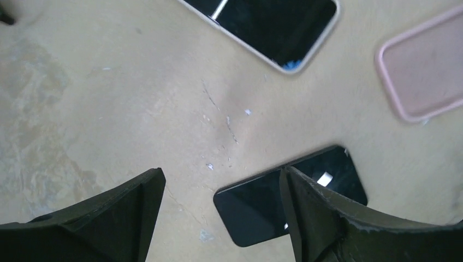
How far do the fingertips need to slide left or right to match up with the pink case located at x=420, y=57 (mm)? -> Right 172 mm
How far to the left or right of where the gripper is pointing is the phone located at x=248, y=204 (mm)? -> Right 21 mm
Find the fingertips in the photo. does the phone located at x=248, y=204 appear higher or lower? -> Lower
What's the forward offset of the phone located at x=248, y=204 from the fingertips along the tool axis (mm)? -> Around 29 mm
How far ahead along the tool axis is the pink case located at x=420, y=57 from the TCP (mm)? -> Around 107 mm
